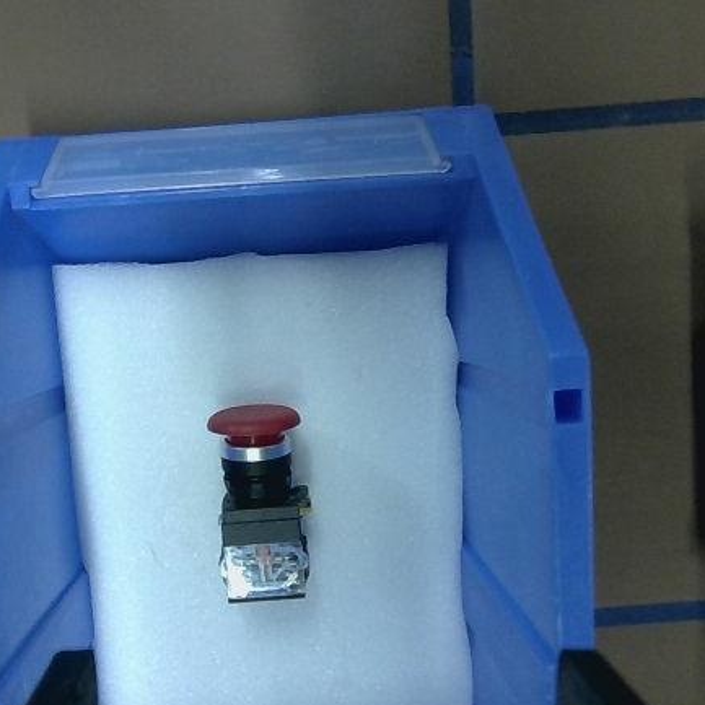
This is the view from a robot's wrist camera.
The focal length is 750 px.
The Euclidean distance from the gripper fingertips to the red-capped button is 146 millimetres.
